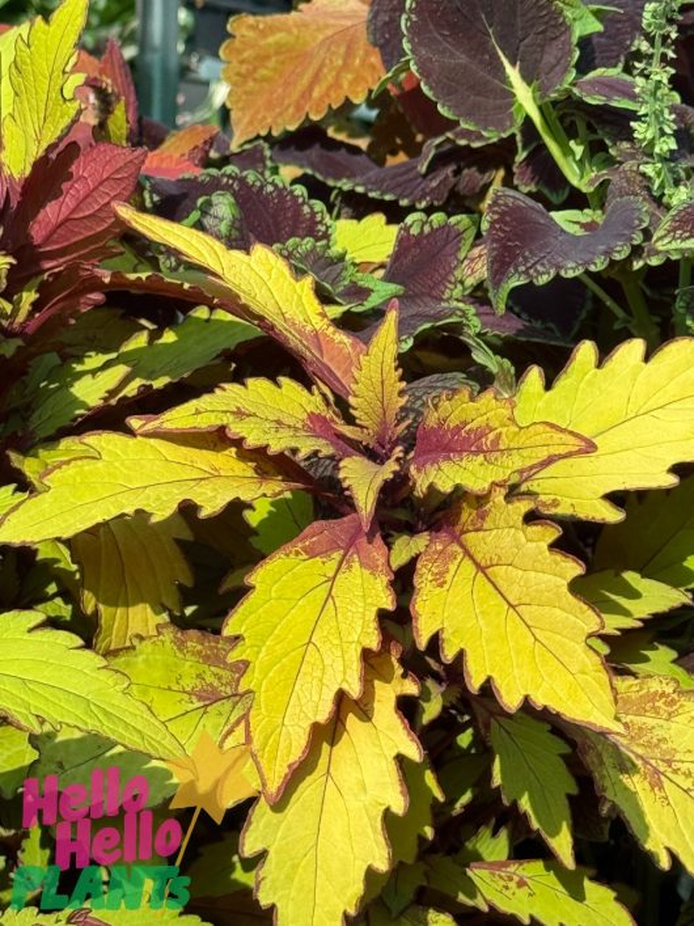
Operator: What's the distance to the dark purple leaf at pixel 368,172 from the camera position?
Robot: 65.2 cm
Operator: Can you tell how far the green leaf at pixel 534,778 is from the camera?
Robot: 47.5 cm
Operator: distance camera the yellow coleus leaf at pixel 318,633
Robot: 42.9 cm
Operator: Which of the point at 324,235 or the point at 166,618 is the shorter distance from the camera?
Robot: the point at 166,618
